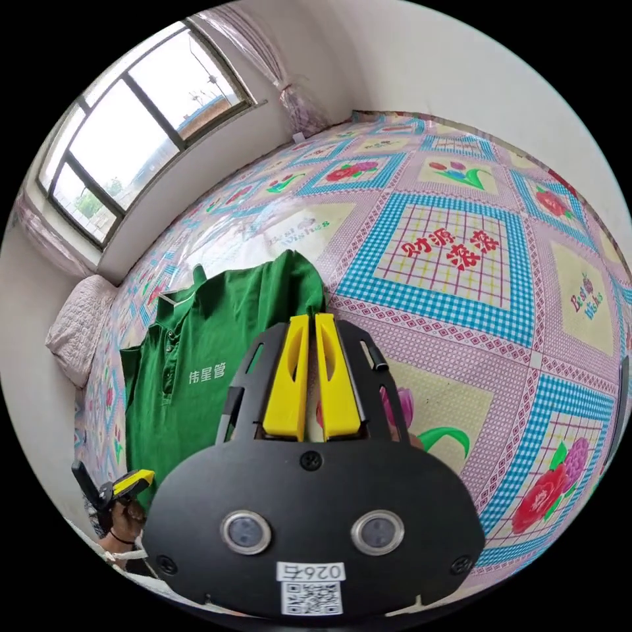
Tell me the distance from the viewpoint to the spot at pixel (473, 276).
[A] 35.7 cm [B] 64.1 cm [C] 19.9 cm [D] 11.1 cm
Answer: [C] 19.9 cm
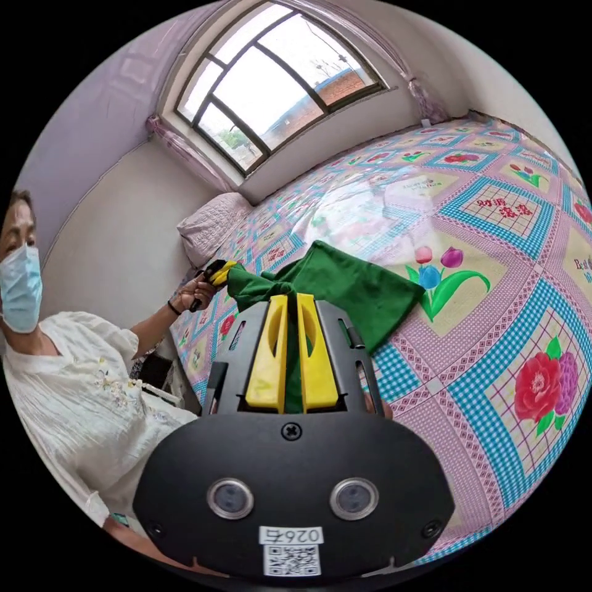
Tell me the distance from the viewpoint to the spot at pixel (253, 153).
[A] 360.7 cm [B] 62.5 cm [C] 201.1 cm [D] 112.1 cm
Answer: [C] 201.1 cm
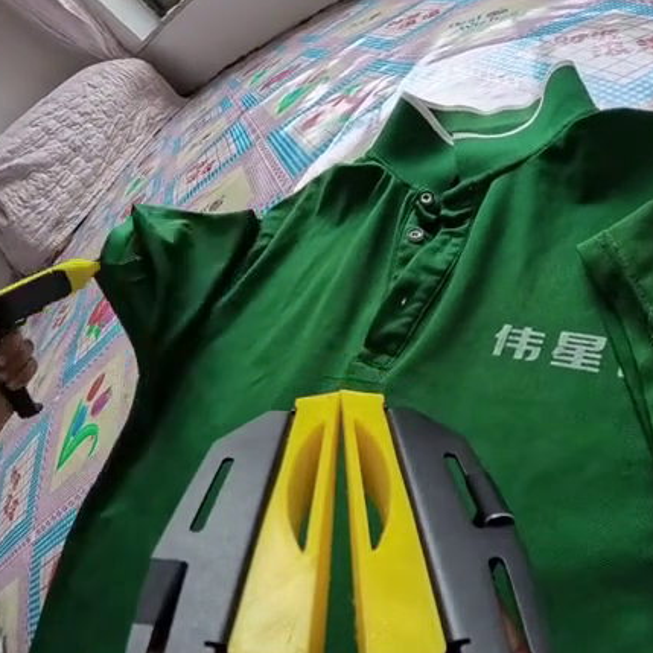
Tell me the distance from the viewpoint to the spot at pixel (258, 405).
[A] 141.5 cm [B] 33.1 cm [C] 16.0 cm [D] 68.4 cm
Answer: [B] 33.1 cm
